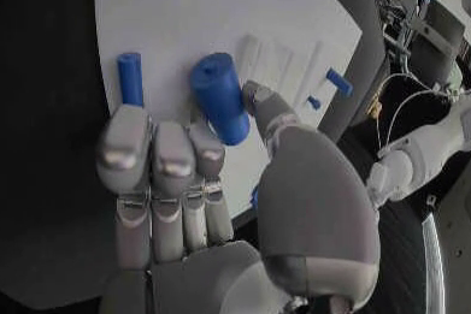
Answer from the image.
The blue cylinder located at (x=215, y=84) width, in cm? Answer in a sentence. From the image, the width of the blue cylinder located at (x=215, y=84) is estimated at 3.1 cm.
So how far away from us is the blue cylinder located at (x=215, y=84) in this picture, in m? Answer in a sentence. Looking through the camera, the blue cylinder located at (x=215, y=84) is about 0.105 m away.
